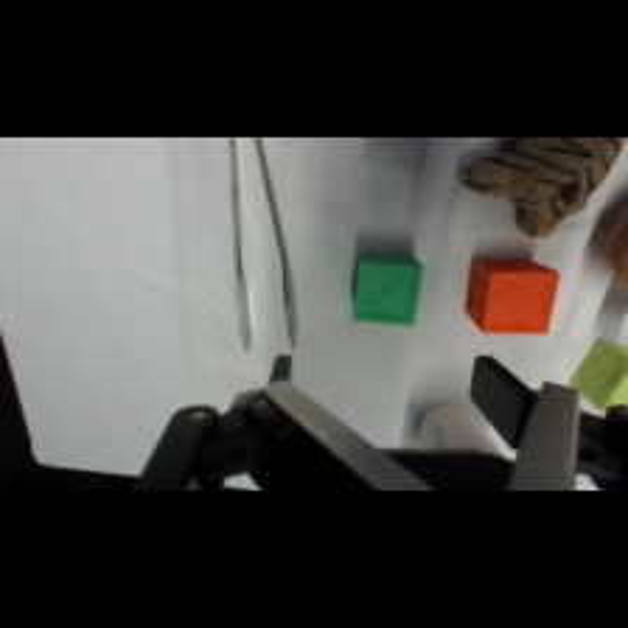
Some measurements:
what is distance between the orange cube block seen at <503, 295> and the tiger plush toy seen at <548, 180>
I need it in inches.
It comes to 3.6 inches.
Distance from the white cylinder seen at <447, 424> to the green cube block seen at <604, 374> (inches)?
They're about 6.1 inches apart.
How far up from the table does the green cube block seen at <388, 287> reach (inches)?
Its top is 2.0 inches up.
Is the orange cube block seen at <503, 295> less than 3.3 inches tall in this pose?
Yes
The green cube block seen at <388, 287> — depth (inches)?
That's 11.7 inches.
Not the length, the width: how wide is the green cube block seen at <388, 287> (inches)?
I'd estimate 2.1 inches.
